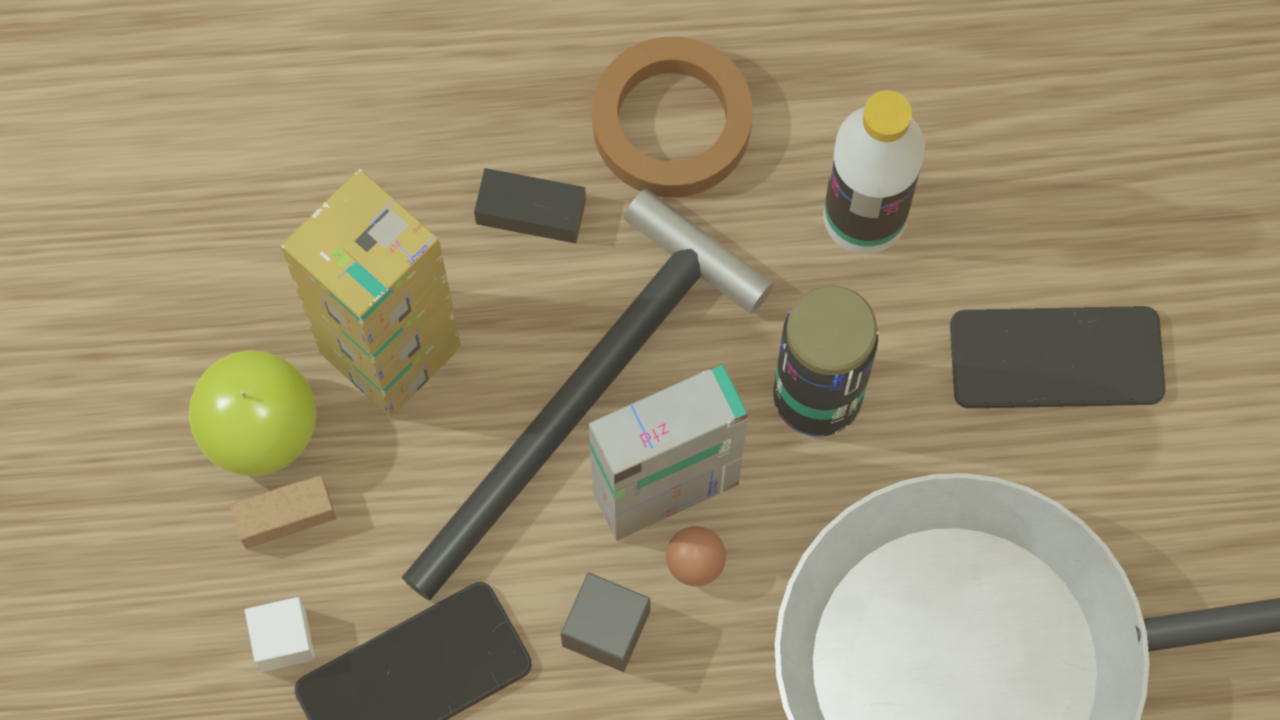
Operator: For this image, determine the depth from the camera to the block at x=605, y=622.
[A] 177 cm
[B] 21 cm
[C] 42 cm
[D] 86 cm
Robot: A
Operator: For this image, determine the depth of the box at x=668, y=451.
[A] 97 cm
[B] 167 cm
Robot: B
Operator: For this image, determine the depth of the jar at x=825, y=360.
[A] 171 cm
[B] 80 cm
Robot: A
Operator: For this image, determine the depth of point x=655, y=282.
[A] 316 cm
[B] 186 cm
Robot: B
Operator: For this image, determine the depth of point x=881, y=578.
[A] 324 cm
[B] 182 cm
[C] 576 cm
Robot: B
